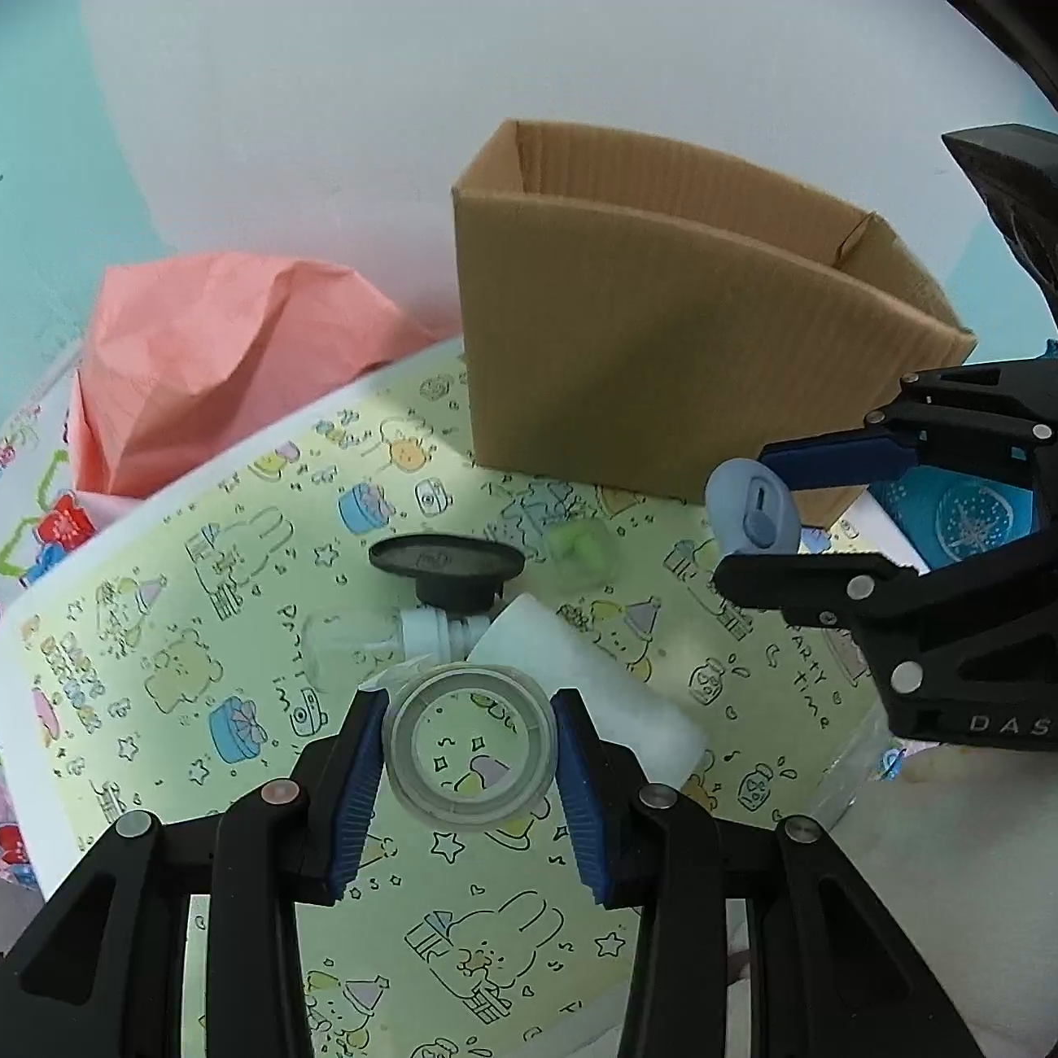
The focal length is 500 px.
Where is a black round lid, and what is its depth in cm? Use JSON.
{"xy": [448, 562], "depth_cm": 21.7}
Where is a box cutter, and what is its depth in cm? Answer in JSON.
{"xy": [753, 513], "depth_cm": 11.6}
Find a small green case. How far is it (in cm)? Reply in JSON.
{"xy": [578, 550], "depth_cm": 24.0}
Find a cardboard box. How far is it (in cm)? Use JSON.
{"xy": [663, 359], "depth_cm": 17.4}
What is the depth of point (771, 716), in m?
0.200
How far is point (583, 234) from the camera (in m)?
0.136
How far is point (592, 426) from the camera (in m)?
0.220
